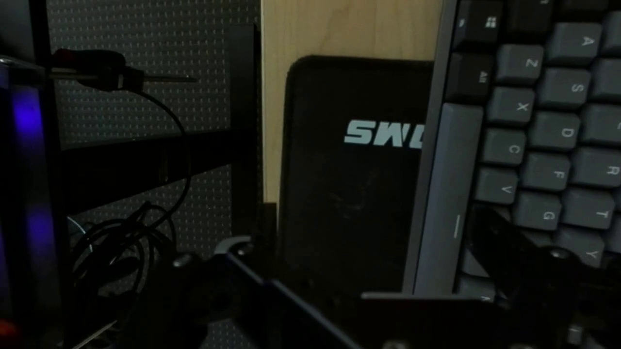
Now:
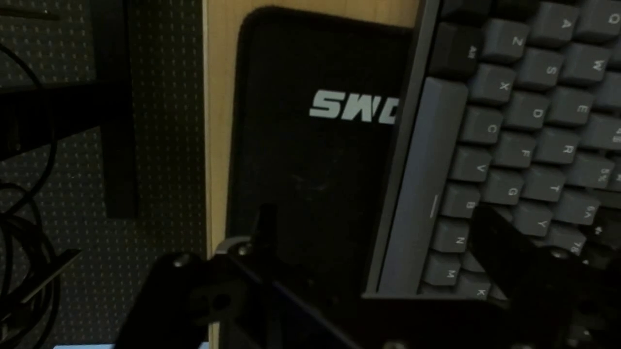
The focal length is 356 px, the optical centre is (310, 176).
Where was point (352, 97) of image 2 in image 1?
[383, 125]
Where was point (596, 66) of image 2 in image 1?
out of view
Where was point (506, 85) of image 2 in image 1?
[525, 106]
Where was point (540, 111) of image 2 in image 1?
[571, 130]
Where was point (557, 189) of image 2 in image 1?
[603, 214]
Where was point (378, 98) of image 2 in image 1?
[407, 125]
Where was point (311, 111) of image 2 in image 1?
[346, 138]
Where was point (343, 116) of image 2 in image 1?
[375, 142]
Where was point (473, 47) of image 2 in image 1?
[484, 72]
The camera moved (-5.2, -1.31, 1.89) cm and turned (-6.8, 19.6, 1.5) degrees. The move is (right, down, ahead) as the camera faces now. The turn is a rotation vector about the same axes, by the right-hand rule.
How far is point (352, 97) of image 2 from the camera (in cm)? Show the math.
Same point in image 1: (383, 125)
Lens distortion: small
Without the rotation = (383, 125) rotated by (6.8, -19.6, -1.5) degrees = (258, 81)
Parallax in x = 258 - 352 = -94 px
Pixels from centre = 258 - 310 = -52 px
Depth = (focal length * move right - pixels from centre * move ahead) / parallax = (356 * (-5.2) - (-52) * 1.89) / (-94) = (-1851.2 - (-98.28)) / (-94) = -1752.92 / (-94) = 18.6 cm
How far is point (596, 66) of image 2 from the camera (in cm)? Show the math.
Same point in image 1: out of view, so can't triangulate
Depth: about 16.0 cm
